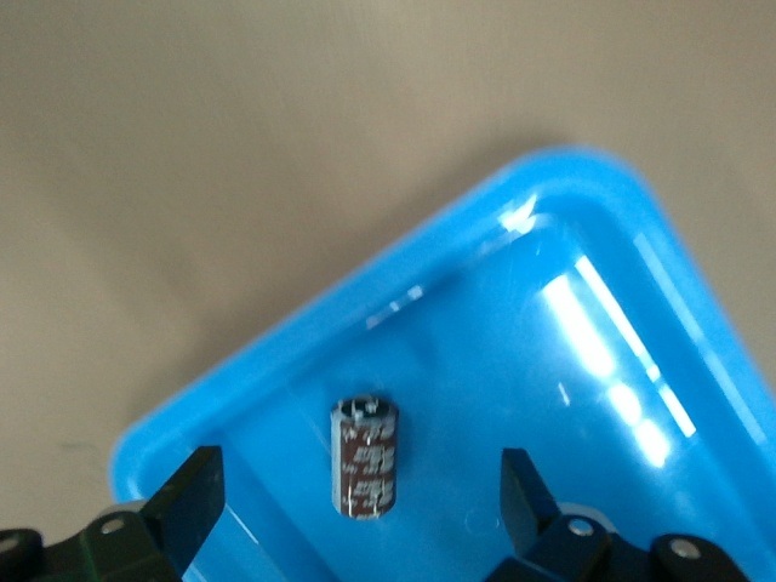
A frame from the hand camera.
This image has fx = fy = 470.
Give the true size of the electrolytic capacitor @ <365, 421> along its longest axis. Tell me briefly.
Best guess, 2.1 inches.

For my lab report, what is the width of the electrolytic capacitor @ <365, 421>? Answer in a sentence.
That'd be about 1.0 inches.

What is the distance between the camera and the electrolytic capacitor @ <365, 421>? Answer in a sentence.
That's 7.8 inches.

